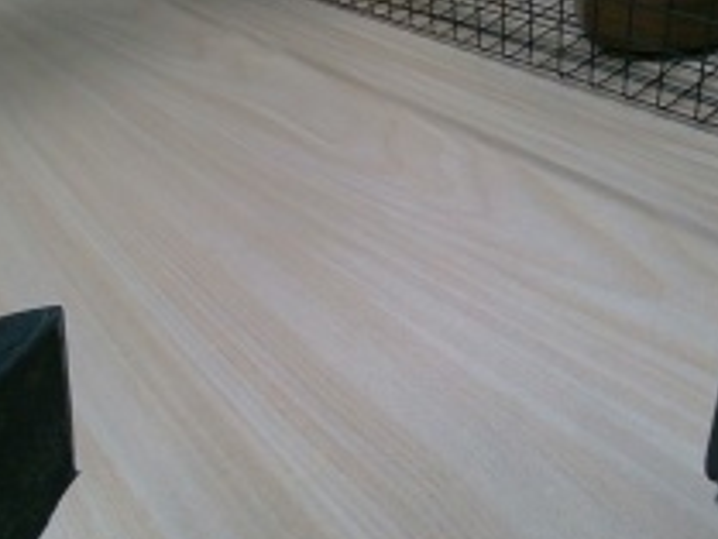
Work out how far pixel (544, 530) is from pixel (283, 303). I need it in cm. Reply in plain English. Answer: A string stretched from pixel (544, 530) to pixel (283, 303) would measure 9.6 centimeters.
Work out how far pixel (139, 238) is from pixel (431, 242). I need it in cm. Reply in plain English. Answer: A string stretched from pixel (139, 238) to pixel (431, 242) would measure 9.9 centimeters.
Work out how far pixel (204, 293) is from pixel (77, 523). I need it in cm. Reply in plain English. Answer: A string stretched from pixel (204, 293) to pixel (77, 523) would measure 7.7 centimeters.
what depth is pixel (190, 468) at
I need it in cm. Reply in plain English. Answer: From the lens, pixel (190, 468) is about 17.7 centimeters away.
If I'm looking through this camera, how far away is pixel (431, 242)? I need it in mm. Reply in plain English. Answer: Measured from the camera, pixel (431, 242) is 224 millimeters away.
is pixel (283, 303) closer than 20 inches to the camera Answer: yes
